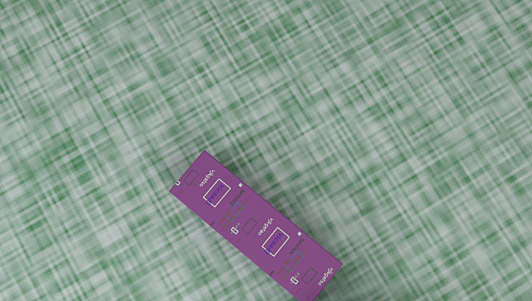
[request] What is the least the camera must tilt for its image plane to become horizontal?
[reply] 10 degrees
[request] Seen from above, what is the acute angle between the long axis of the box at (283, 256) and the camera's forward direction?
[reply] 50 degrees
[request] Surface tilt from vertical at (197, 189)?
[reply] 90 degrees
